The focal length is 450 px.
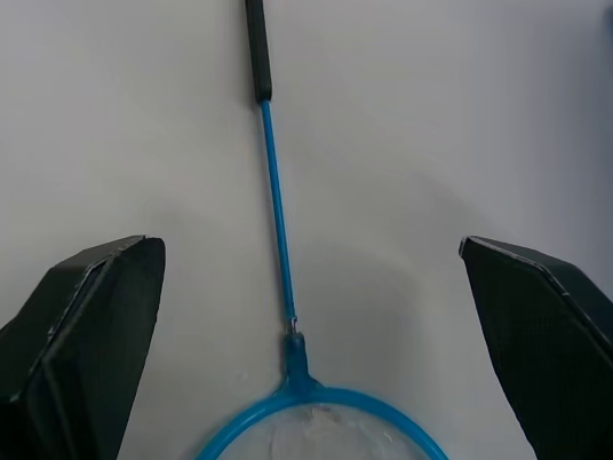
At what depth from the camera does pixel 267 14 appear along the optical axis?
13.7 centimetres

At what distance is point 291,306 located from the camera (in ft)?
0.375

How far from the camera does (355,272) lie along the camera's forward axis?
4.69 inches

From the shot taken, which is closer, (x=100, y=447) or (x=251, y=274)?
(x=100, y=447)

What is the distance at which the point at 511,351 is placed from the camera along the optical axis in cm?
8.0

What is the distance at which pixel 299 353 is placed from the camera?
11.2cm

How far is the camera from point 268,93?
12.5 cm

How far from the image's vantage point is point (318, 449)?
10.9 cm

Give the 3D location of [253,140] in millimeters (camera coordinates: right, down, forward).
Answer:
(-15, -26, 127)

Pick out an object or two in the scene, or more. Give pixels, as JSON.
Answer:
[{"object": "net", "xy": [278, 237]}]

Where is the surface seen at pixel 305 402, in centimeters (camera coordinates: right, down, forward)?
(0.0, 4.2, 11.1)

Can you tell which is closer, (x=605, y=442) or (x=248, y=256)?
(x=605, y=442)

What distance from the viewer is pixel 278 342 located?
11.3cm

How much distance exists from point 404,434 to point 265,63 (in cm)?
10.6

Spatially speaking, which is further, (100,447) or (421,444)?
(421,444)

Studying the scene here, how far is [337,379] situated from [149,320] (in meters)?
0.050

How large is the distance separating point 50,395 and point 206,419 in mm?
56

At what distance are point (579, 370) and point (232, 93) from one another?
0.108m
